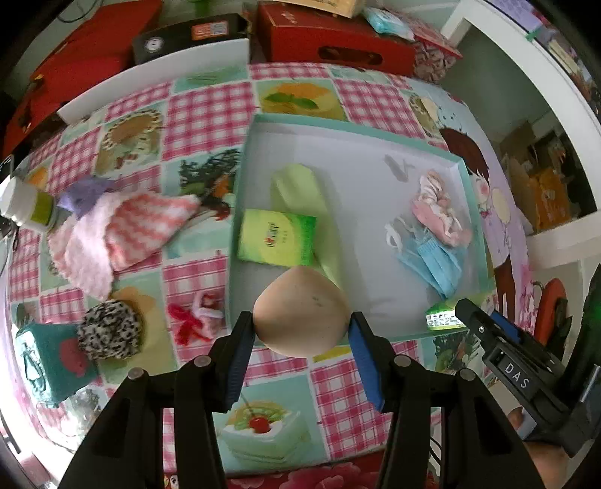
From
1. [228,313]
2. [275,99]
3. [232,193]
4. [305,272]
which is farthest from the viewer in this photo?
[275,99]

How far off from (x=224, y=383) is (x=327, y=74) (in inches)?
15.75

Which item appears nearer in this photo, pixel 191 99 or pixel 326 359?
pixel 326 359

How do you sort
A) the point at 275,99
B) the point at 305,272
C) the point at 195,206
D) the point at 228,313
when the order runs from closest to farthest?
the point at 305,272 → the point at 228,313 → the point at 195,206 → the point at 275,99

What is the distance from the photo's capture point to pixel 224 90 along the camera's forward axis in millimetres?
246

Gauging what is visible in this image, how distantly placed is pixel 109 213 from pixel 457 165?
43.4 centimetres

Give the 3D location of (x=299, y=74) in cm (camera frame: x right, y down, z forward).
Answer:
(0.0, -28.0, 26.9)

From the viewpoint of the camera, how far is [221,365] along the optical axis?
73 millimetres

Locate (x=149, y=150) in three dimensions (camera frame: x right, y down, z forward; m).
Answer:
(-0.187, -0.135, 0.219)

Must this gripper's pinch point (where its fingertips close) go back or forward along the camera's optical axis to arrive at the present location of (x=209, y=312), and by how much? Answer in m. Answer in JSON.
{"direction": "forward", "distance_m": 0.045}

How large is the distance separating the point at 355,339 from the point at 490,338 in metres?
0.11

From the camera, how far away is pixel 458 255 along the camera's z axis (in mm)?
214

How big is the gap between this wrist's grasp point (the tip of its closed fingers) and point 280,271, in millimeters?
87

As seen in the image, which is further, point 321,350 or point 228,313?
point 228,313

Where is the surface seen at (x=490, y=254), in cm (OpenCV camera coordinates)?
(28.0, -0.6, 25.4)

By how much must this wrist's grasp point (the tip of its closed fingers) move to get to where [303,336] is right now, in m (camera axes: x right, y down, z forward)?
(0.002, 0.001, -0.027)

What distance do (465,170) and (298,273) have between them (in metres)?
0.30

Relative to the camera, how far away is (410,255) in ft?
0.73

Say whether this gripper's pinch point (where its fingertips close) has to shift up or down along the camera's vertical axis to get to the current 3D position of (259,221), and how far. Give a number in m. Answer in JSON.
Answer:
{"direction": "up", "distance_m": 0.066}

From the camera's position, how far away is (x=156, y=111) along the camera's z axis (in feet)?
0.75

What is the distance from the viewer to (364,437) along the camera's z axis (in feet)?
0.63

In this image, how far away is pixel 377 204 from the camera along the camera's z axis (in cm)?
24.1

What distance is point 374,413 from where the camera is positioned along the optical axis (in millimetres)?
199

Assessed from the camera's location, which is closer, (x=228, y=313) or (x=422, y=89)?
(x=228, y=313)

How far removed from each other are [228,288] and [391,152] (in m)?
0.25

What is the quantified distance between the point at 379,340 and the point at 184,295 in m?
0.18

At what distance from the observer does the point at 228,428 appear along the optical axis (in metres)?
0.18
